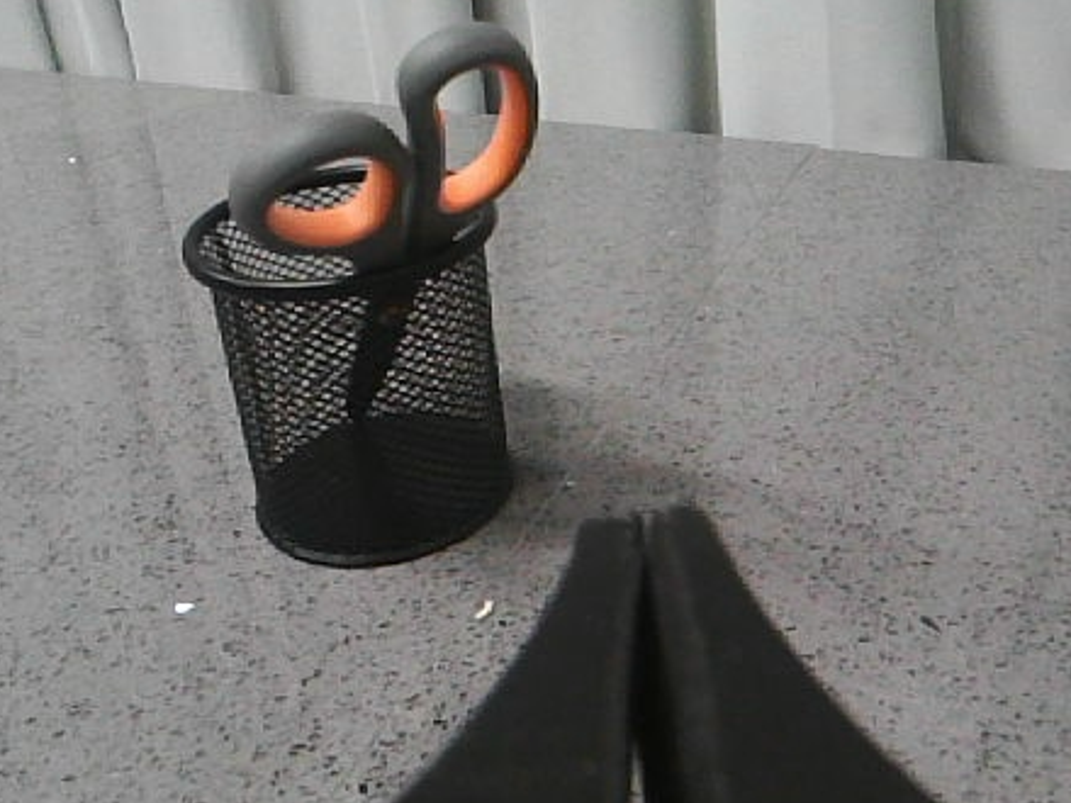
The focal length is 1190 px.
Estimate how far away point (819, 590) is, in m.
0.342
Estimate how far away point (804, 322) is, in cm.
48.8
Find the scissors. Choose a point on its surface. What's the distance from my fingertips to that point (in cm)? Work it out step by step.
Where the fingertips would meet: pixel (661, 602), depth ≈ 11.7 cm
Scissors: pixel (410, 208), depth ≈ 30.4 cm
Forward = object depth − fingertip depth = 30.4 − 11.7 = 18.7 cm
Right of the fingertips ≈ -6.3 cm
Down from the fingertips ≈ -5.0 cm
Straight-line distance = √(forward² + right² + down²) = √(18.7² + (-6.3)² + (-5.0)²) = 20.4 cm
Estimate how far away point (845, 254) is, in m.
0.544
